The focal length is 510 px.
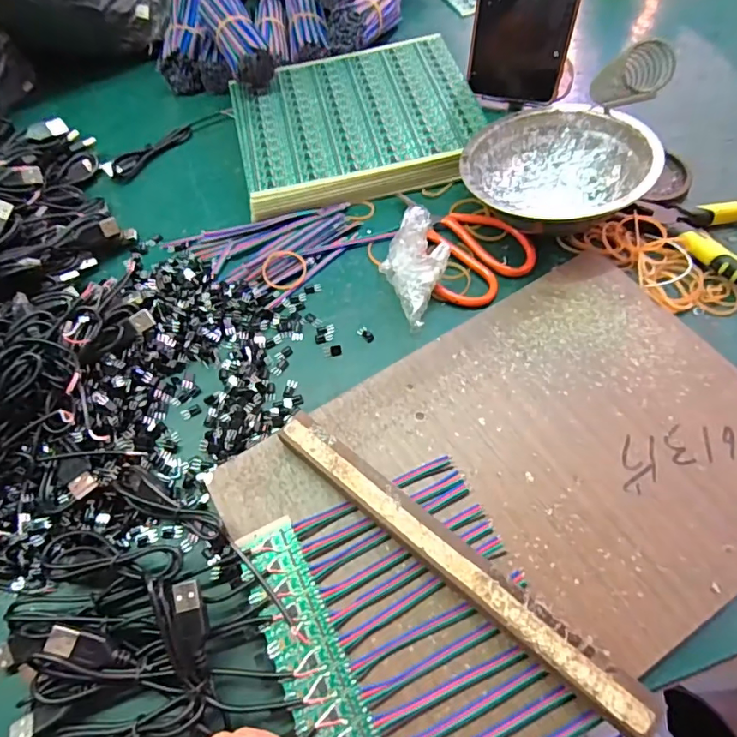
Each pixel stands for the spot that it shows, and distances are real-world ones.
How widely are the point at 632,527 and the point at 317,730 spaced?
0.185 m

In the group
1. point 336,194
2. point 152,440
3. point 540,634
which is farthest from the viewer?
point 336,194

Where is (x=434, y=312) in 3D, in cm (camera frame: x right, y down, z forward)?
(4.6, -3.9, 35.1)

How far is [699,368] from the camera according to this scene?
1.010ft

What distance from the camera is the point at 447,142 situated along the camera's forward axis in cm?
40.0

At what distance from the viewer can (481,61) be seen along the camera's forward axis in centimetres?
56.3

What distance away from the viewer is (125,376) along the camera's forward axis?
1.087 feet

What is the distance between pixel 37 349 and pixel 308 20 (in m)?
0.396

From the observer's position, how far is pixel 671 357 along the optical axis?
1.025 ft

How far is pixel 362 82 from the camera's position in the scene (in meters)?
0.450

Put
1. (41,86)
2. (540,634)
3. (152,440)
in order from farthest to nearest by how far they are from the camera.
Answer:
(41,86), (152,440), (540,634)

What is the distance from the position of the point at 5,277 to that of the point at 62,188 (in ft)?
0.378

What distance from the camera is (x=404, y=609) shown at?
255 mm

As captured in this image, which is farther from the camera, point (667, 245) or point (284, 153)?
point (284, 153)

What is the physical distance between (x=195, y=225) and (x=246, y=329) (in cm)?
12.1

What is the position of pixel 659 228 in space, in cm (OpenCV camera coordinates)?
(20.6, -9.9, 35.8)

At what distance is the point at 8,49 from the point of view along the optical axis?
1.603ft

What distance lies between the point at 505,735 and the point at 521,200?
0.337 m

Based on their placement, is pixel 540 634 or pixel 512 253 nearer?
pixel 540 634

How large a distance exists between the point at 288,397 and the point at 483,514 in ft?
0.457

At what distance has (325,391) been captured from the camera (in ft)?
1.082

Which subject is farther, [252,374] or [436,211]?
[436,211]

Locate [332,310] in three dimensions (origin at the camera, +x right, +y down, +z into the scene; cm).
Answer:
(-2.5, -4.1, 35.8)
